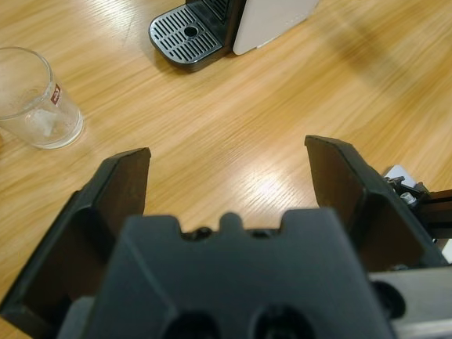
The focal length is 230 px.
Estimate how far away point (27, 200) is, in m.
0.245
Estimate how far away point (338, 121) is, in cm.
35.4
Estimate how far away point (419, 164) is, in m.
0.363
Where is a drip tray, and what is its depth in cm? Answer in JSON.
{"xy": [181, 37], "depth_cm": 30.9}
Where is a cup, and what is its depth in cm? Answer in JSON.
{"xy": [16, 91], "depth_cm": 25.5}
